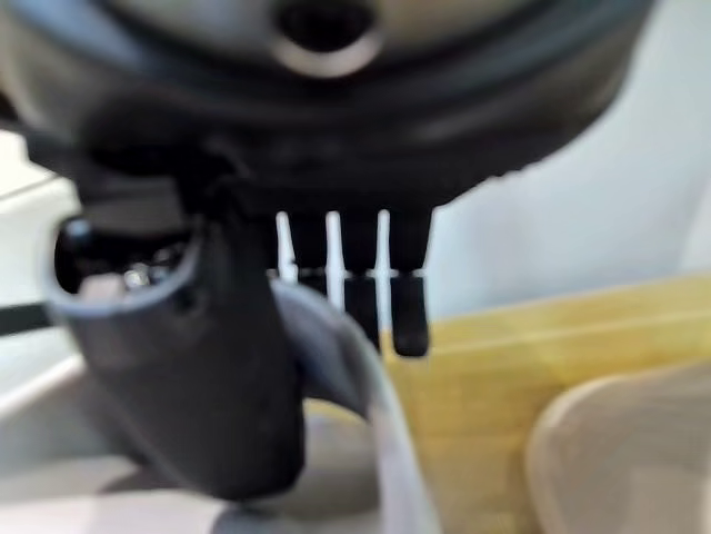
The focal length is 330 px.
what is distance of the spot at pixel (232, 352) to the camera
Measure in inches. 2.6 inches.
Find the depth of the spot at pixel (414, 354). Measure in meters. 0.141 meters.
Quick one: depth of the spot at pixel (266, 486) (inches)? 3.7 inches.
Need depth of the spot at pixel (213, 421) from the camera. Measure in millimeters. 72 millimeters.
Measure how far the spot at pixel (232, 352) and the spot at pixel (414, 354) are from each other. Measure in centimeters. 9.2 centimeters.
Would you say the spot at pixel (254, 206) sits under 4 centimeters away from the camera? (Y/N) N.
